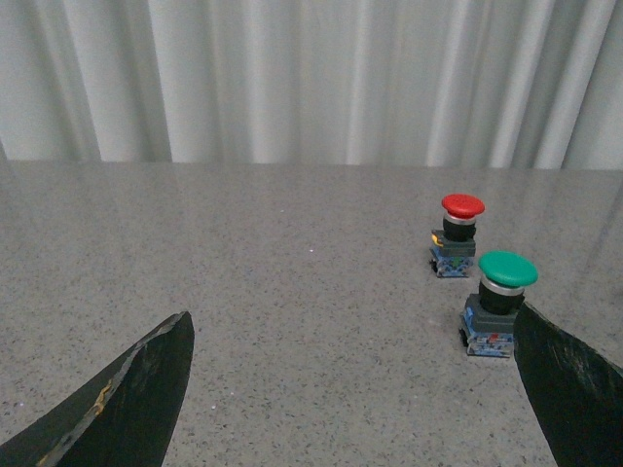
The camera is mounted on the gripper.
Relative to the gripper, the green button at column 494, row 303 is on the right.
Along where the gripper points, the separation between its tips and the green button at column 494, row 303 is 0.13m.
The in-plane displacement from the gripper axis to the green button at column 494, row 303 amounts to 0.12m to the right and 0.11m down.
